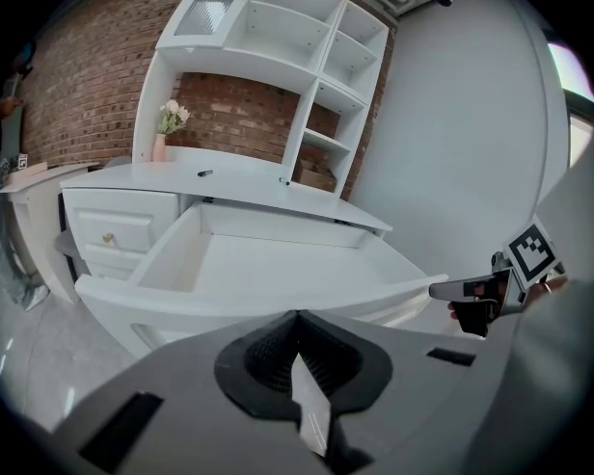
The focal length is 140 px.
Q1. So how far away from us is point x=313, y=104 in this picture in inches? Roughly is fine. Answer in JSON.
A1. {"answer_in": 28}

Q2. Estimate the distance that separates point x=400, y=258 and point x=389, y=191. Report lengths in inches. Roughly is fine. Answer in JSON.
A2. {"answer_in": 24}

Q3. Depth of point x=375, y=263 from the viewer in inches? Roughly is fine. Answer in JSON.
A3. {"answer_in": 18}

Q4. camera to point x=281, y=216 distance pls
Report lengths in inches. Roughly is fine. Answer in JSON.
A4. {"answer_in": 14}

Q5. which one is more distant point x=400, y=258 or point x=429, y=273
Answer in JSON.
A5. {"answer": "point x=429, y=273"}

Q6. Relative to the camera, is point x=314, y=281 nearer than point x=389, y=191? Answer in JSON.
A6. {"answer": true}

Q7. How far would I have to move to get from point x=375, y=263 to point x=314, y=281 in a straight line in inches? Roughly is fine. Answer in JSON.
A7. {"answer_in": 11}

